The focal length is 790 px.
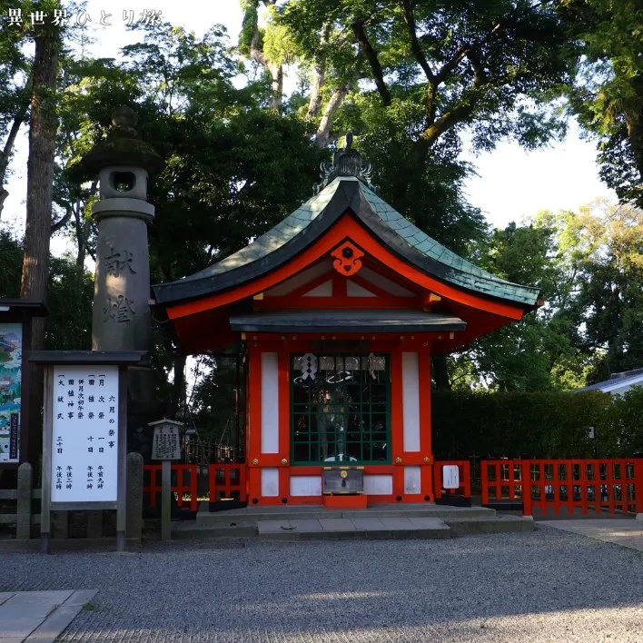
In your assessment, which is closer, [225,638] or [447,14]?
[225,638]

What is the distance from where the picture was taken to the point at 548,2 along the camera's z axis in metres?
19.8

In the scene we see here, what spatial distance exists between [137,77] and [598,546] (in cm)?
1748

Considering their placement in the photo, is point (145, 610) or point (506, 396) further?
point (506, 396)

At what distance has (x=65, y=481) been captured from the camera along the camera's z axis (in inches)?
363

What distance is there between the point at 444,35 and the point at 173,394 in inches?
485

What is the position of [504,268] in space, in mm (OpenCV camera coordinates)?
(7251, -2105, 31297)

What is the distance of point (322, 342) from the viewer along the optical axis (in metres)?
12.0

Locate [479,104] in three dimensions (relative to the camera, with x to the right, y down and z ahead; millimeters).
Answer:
(4177, -5741, 20938)

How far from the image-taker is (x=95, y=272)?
45.3ft

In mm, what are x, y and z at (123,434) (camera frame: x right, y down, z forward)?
(-2353, 1341, 9367)

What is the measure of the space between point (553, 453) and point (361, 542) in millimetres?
6472

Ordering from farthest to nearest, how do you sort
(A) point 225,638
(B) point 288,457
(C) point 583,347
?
(C) point 583,347 → (B) point 288,457 → (A) point 225,638

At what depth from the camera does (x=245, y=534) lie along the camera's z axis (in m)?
10.4

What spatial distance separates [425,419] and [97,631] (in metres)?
7.45

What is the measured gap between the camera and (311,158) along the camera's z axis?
68.6 feet

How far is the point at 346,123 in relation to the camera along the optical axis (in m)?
26.1

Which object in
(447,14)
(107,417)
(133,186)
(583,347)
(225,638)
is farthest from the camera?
(583,347)

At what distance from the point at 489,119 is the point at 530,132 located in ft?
3.93

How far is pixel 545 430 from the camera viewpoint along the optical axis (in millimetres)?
15273

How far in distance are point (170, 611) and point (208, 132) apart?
16334 mm

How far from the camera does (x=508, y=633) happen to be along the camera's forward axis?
5270 mm
